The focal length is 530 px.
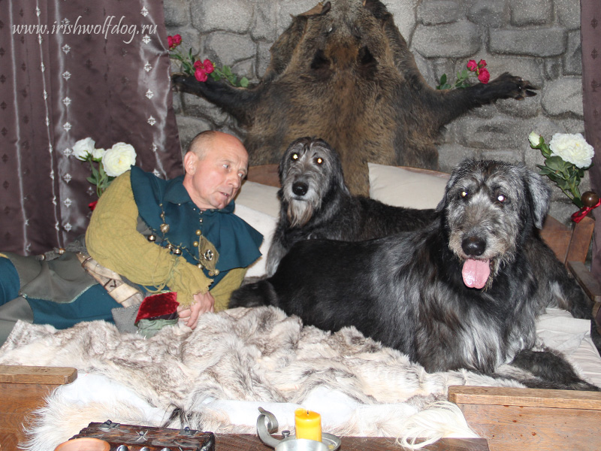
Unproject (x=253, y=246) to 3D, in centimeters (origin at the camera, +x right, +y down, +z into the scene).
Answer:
(-26, 12, 296)

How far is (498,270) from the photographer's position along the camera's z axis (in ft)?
7.06

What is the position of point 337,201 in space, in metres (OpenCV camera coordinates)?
(0.23, -0.15, 3.27)

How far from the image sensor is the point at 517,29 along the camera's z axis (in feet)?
12.6

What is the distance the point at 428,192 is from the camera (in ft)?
11.7

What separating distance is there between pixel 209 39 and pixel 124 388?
3079 mm

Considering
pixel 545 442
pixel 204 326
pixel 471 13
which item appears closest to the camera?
pixel 545 442

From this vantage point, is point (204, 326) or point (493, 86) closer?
point (204, 326)

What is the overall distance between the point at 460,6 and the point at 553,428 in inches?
125

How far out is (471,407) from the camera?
1.70 metres

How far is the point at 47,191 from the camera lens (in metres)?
4.36

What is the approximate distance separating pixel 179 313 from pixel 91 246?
53 cm

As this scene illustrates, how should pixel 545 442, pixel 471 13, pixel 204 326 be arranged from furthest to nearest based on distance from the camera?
pixel 471 13, pixel 204 326, pixel 545 442

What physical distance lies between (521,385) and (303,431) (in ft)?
3.57

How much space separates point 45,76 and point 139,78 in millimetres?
754

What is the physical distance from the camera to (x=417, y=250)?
236 centimetres

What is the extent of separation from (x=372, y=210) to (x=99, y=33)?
8.33ft

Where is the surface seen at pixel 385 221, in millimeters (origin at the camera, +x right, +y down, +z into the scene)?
(524, -26, 3287)

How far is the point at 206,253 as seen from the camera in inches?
108

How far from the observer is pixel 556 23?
3775 millimetres

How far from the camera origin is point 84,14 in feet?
13.4

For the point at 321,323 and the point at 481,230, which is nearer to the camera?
the point at 481,230

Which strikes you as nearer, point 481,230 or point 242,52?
point 481,230
